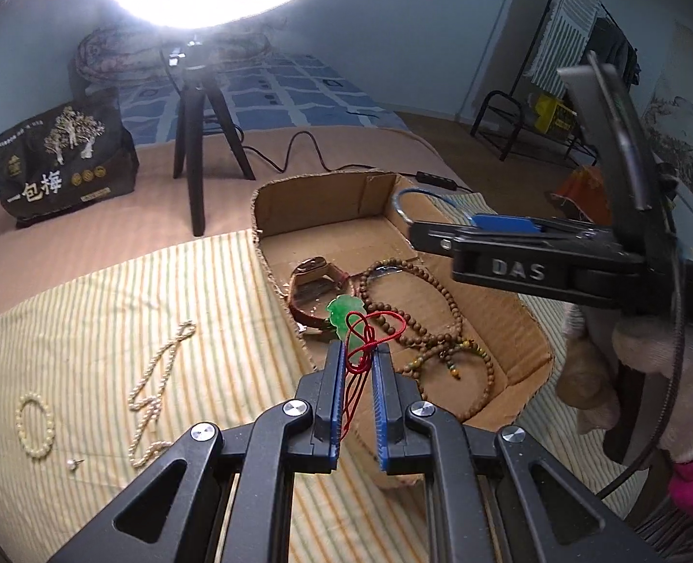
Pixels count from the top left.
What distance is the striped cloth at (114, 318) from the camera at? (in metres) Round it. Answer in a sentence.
The striped cloth at (114, 318) lies at roughly 0.21 metres from the camera.

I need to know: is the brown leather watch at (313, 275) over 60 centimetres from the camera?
No.

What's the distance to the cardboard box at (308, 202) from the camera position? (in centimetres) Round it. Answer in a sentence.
Along the camera's viewing axis, the cardboard box at (308, 202) is 29 centimetres out.

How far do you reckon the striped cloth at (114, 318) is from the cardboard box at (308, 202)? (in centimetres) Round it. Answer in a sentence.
A straight line from the striped cloth at (114, 318) to the cardboard box at (308, 202) would be 22 centimetres long.

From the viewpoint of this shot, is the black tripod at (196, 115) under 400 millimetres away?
Yes.

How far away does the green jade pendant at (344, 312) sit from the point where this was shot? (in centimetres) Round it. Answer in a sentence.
From the viewpoint of this photo, the green jade pendant at (344, 312) is 13 centimetres away.

